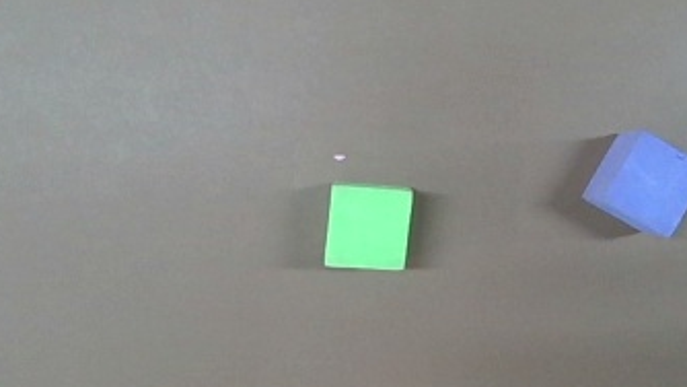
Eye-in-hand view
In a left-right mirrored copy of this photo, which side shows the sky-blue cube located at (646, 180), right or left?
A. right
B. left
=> B.
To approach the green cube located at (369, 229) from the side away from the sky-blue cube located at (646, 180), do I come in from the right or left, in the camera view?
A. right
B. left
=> B.
